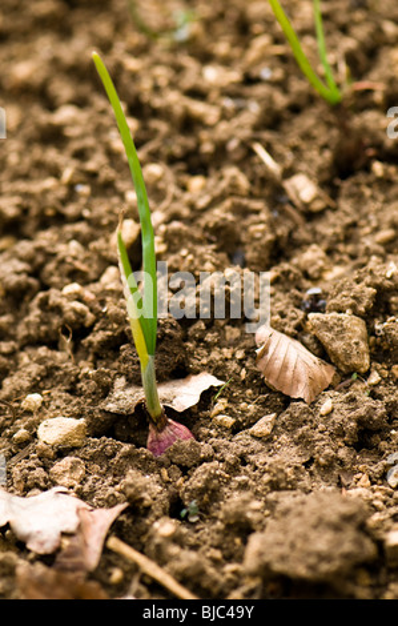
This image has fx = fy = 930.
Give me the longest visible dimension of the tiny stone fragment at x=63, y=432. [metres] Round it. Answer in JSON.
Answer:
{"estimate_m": 0.02}
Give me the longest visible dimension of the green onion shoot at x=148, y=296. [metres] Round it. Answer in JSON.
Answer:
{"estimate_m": 0.16}
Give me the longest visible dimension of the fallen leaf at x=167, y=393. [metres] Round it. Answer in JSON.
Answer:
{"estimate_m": 0.05}
